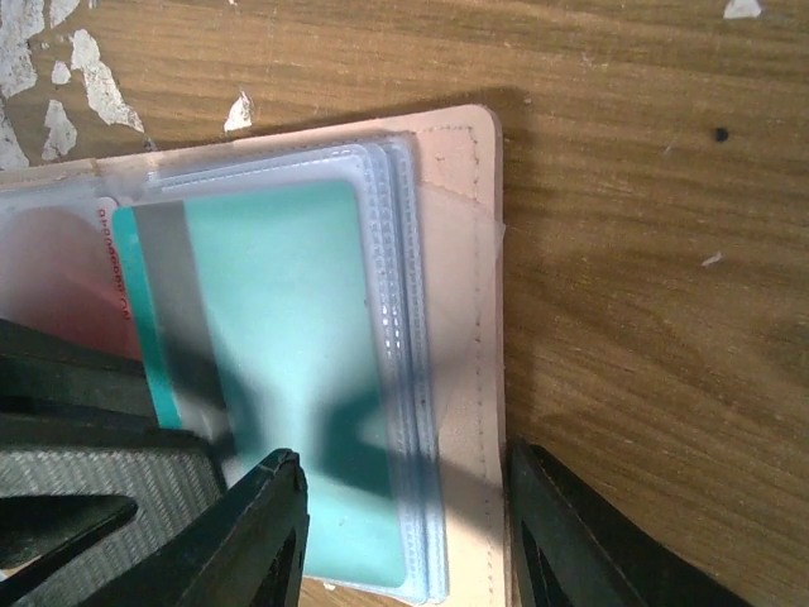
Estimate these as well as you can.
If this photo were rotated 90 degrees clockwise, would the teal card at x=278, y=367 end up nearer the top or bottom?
top

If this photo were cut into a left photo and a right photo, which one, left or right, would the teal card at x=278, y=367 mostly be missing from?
right

